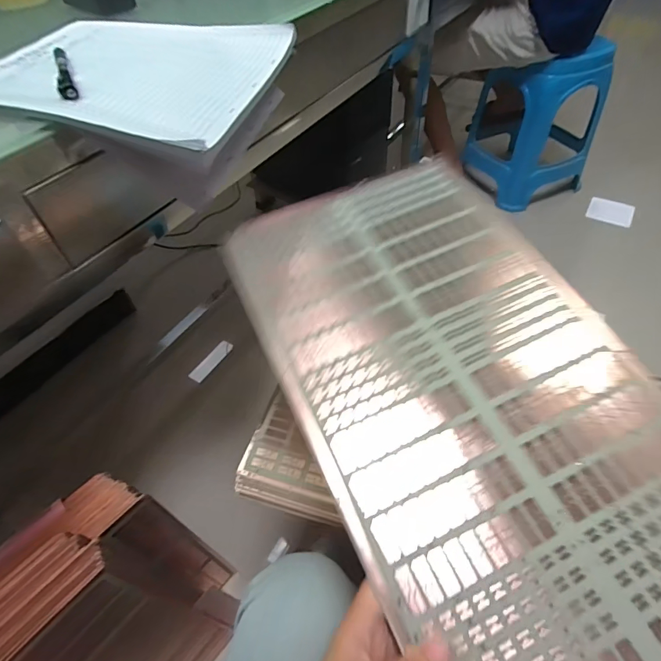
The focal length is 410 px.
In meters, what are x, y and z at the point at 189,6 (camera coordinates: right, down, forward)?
(-0.277, -0.637, 0.813)

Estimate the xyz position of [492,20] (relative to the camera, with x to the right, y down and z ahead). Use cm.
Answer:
(42.9, -82.4, 109.6)

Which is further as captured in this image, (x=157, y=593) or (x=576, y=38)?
(x=576, y=38)

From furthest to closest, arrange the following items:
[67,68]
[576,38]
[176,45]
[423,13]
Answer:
[576,38] > [423,13] > [176,45] > [67,68]

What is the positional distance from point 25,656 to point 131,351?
1.089 meters

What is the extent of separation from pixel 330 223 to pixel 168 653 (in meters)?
0.635

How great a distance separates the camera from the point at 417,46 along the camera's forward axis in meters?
0.898

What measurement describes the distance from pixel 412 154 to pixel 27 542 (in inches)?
41.59

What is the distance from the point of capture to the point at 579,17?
1.015 meters

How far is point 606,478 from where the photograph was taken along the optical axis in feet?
0.890

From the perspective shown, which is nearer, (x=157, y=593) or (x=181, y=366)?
(x=157, y=593)

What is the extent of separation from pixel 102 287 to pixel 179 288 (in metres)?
0.391

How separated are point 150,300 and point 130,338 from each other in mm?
141

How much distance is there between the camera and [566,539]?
25.5 cm

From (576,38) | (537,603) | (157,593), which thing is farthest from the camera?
(576,38)

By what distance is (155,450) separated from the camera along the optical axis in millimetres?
1079

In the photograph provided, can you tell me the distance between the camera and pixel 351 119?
1077 millimetres

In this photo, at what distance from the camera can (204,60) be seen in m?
0.416

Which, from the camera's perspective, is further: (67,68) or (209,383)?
(209,383)

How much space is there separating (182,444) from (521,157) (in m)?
1.340

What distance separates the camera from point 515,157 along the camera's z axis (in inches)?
52.10

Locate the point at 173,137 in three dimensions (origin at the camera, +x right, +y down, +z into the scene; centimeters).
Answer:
(-12.7, -15.6, 33.3)

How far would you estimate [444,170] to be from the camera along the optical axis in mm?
426
